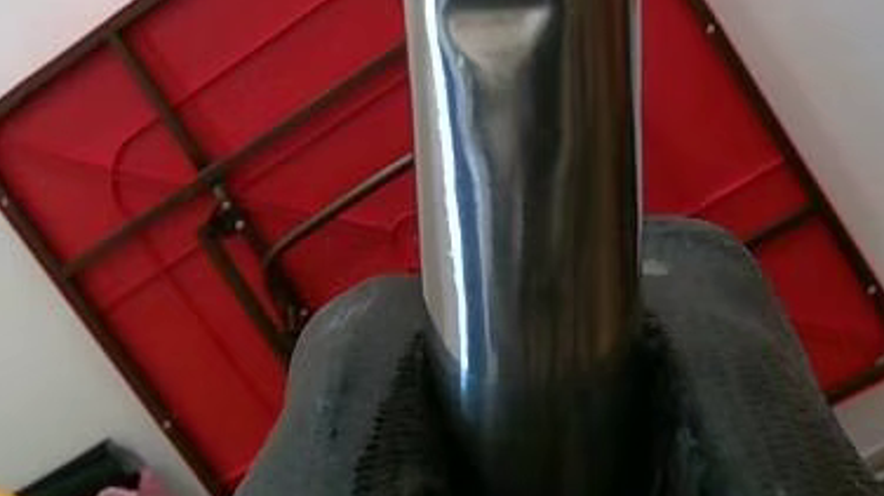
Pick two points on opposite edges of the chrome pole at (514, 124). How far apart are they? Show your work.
Actual size ≈ 1.6 cm
Opposite edges: (414, 127), (635, 122)
Size in pixels = √((635 - 414)² + (127 - 122)²) = 221 px
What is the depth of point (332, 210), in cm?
112.8
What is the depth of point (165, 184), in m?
1.206
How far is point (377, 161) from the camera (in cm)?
117.0
